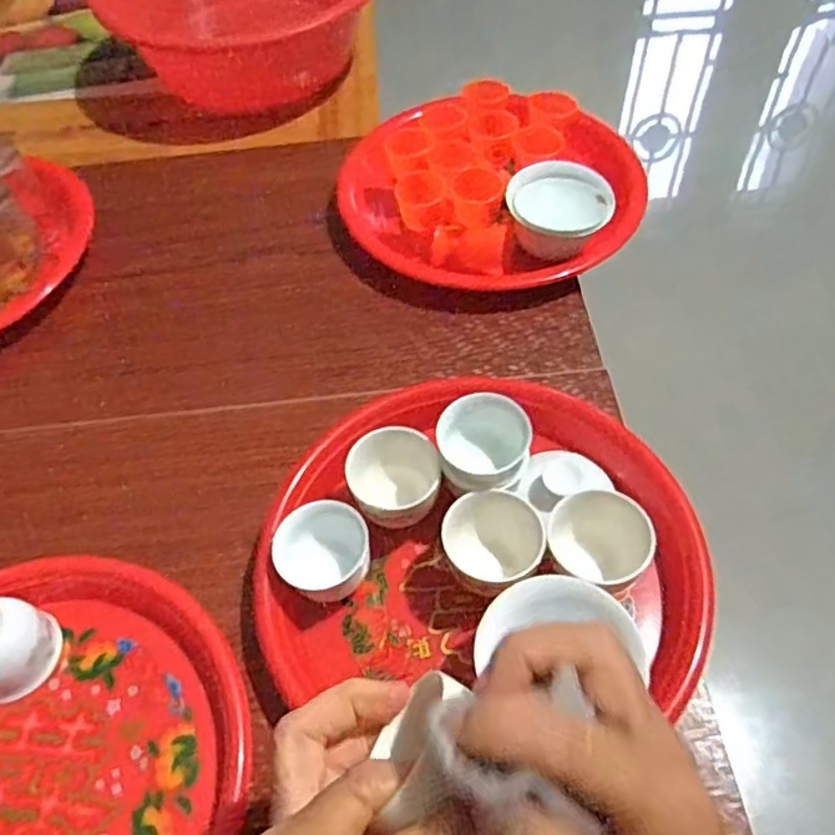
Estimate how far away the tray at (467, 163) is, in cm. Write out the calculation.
Edge pixels: (335, 188), (648, 188)
Real size ≈ 26.0 cm
Size in the image = 648 − 335 = 313 px
Focal length ≈ 700 px
Distance = focal length × real size ÷ size in the image = 700 × 26.0 ÷ 313 = 58.1 cm
